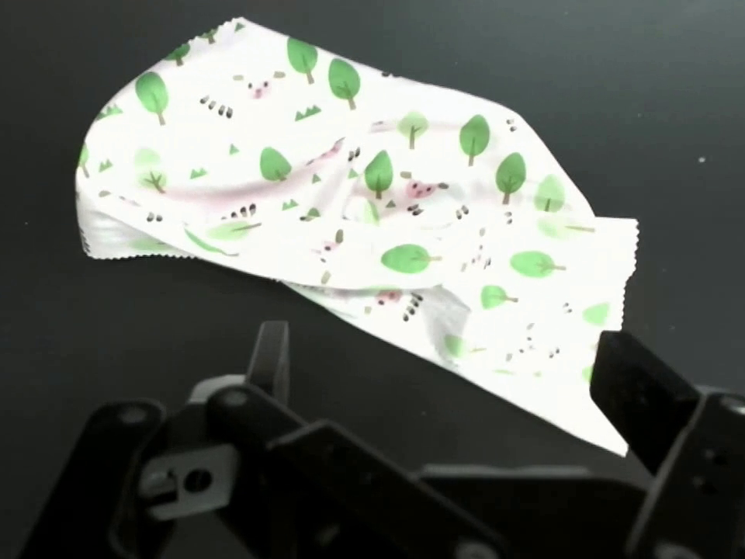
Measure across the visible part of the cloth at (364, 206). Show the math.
Physical size ≈ 24.0 cm
Edge pixels: (102, 108), (623, 304)
Apparent size = √((623 - 102)² + (304 - 108)²) = 557 px
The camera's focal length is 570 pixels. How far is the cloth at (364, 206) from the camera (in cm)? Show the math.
Distance from the camera = focal length × physical size / apparent size = 570 × 24.0 / 557 = 24.6 cm
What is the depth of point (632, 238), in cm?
25.5
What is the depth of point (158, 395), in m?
0.282
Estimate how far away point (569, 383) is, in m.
0.261
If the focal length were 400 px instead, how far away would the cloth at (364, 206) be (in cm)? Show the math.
Distance from the camera = focal length × physical size / apparent size = 400 × 24.0 / 557 = 17.2 cm
